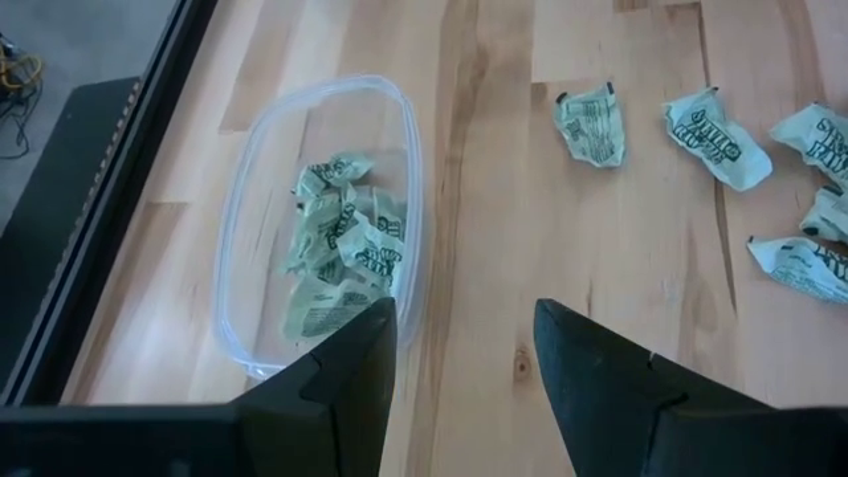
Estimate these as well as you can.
Which way is the green packet at column 708, row 134 from the fingertips, left or right, and how far?
[A] right: 11.7 centimeters
[B] left: 11.7 centimeters
A
Which way is the container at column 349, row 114 from the fingertips, left or right, and how far?
[A] left: 6.1 centimeters
[B] right: 6.1 centimeters
A
The container: still ahead of the fingertips after they advance 10 centimeters in the direction they face?
[A] Yes
[B] No
A
As the gripper's camera sees it, which way, up or down, to aim at the container?
[A] down
[B] up
B
Would a 7 centimeters advance of the TCP along its approach vector fall short of the green packet at column 708, row 134?
[A] Yes
[B] No
A
